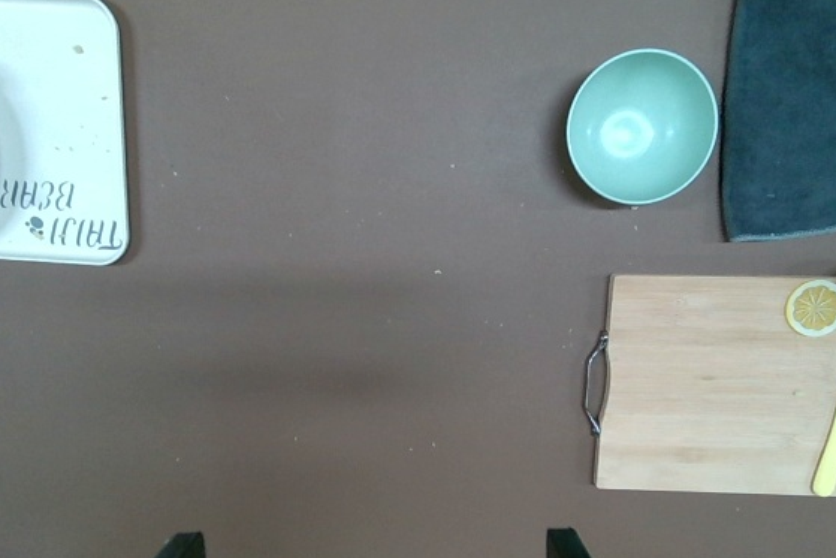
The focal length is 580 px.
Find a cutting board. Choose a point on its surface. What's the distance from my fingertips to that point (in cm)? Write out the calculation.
Where the fingertips would meet: at (378, 539), depth ≈ 16.4 cm
Cutting board: at (720, 407), depth ≈ 61.3 cm
Forward = object depth - fingertip depth = 61.3 - 16.4 = 44.9 cm
Right of the fingertips ≈ 33.5 cm
Down from the fingertips ≈ 2.5 cm
Total distance = √(forward² + right² + down²) = √(44.9² + 33.5² + 2.5²) = 56.1 cm
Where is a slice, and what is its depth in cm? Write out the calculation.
Position in the image: (817, 307)
Edge pixels: (816, 280), (816, 335)
Apparent size = 335 - 280 = 55 px
Actual size ≈ 5.7 cm
Depth = focal length × actual size / apparent size = 580 × 5.7 / 55 = 60.1 cm
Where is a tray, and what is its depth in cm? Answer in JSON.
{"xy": [32, 56], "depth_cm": 58.5}
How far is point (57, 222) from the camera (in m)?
0.618
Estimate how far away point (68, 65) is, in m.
0.584
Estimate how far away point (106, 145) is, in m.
0.598
